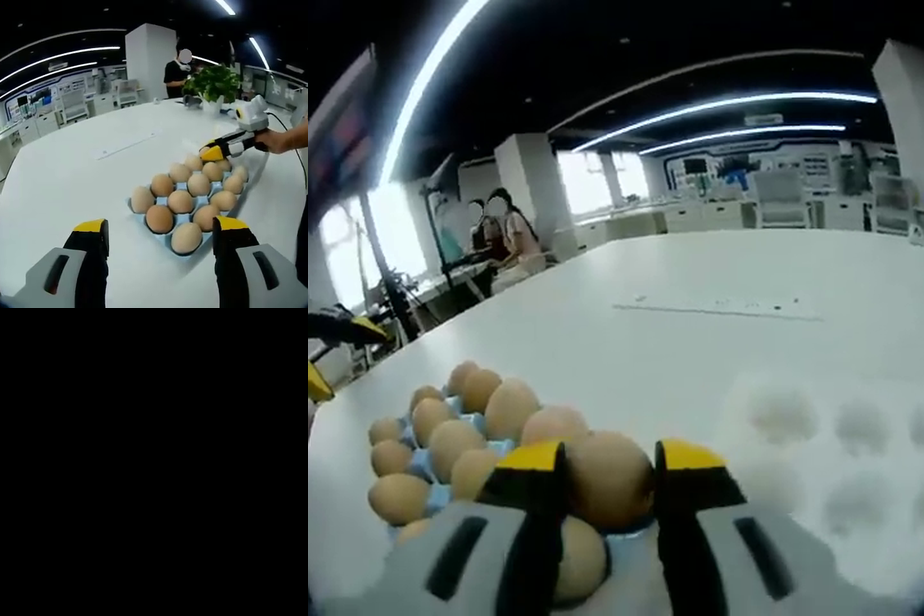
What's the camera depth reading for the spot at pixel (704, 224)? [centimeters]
234 centimetres.
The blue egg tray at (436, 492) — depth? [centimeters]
10 centimetres.
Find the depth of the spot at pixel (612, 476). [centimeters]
9 centimetres.
